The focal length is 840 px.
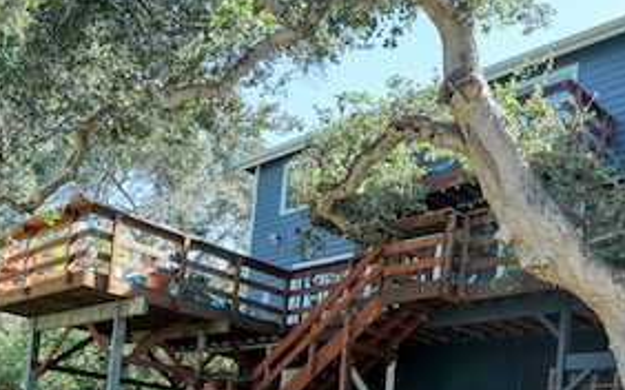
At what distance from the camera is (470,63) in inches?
366

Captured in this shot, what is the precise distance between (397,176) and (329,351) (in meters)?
2.58

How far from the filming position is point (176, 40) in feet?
32.8

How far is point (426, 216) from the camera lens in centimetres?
1115

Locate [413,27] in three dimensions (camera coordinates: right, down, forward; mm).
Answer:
(1419, -2355, 11583)

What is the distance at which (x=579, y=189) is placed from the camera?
9319 millimetres

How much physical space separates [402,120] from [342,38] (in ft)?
6.87

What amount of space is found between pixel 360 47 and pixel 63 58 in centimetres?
398

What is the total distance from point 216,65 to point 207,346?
5.63 metres

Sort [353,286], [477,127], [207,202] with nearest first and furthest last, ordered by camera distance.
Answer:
1. [477,127]
2. [353,286]
3. [207,202]

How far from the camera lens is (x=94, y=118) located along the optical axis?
10.6 m

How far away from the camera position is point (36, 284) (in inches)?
515

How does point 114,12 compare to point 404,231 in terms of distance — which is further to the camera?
point 404,231

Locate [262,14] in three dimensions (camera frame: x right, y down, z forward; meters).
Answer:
(-0.62, -2.25, 10.30)

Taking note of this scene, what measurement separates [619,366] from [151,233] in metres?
7.31

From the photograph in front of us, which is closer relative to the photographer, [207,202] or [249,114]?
[249,114]

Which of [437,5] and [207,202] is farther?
[207,202]

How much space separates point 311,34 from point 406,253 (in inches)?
134

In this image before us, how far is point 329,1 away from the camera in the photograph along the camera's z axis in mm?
9617

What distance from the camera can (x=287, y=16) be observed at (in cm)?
998

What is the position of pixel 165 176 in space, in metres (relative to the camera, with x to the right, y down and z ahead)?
(-4.43, -0.59, 25.38)

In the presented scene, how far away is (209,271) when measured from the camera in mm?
13215

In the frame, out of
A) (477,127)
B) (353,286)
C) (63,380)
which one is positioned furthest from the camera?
(63,380)
